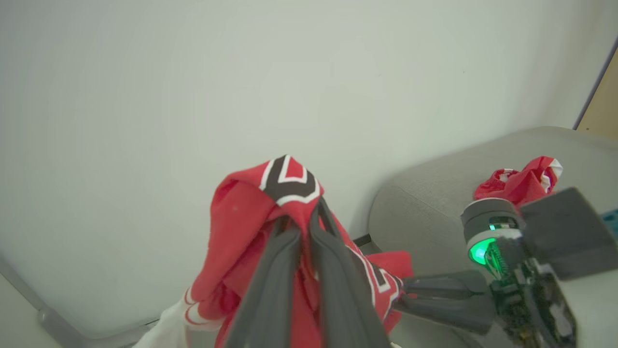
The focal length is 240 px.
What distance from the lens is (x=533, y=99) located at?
3.302ft

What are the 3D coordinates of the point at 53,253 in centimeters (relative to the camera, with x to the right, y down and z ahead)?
(-49.0, 16.3, 42.0)

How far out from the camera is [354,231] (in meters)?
0.82

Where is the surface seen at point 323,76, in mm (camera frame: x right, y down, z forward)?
(31, -202, 515)

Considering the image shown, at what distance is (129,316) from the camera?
557 mm

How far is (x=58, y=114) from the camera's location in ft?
1.12

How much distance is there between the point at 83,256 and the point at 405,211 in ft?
2.40

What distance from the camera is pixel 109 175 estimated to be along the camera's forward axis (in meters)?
0.41

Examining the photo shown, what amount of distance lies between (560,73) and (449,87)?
828 millimetres

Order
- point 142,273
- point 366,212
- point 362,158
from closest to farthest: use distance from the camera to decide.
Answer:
point 142,273, point 362,158, point 366,212

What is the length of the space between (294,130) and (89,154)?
0.38m

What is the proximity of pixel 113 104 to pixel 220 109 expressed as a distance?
169mm

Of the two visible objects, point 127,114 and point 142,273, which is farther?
point 142,273

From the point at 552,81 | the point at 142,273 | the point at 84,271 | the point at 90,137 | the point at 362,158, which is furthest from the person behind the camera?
the point at 552,81

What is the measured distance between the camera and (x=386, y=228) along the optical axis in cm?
69.1

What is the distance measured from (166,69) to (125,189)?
23.8cm

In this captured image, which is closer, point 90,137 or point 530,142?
point 90,137

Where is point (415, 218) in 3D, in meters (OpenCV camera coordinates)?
(0.270, 0.126, 0.597)

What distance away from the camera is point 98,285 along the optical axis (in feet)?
1.60

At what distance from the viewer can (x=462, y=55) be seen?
2.216 ft

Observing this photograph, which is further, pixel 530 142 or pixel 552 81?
pixel 552 81

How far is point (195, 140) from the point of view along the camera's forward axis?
0.46 metres

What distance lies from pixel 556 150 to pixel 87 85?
51.44 inches
